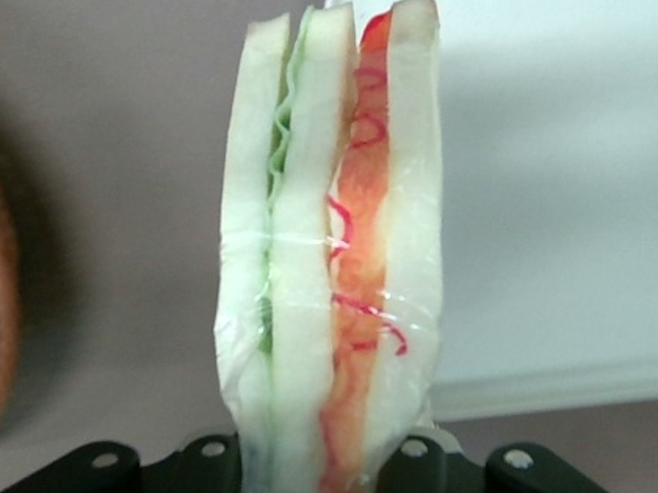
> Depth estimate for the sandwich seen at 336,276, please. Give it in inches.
5.0 inches.
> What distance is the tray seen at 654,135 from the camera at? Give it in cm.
Roughly 29.5 centimeters.
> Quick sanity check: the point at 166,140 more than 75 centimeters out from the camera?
No
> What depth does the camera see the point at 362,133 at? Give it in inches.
The depth is 5.5 inches.
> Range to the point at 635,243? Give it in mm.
It's about 318 millimeters away.
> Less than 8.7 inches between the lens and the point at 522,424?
No
